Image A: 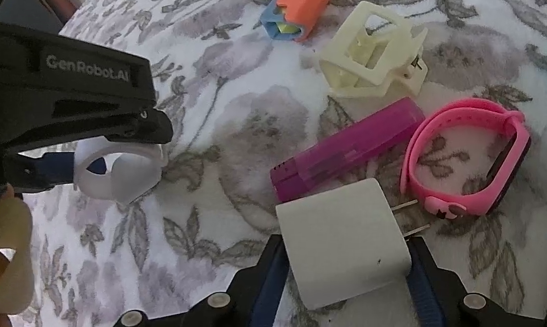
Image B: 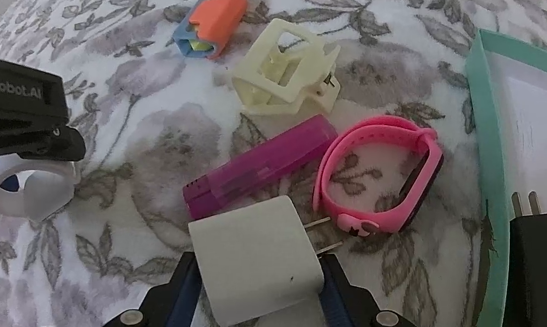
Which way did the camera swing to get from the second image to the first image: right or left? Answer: left
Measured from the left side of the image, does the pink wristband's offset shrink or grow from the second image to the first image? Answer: grow
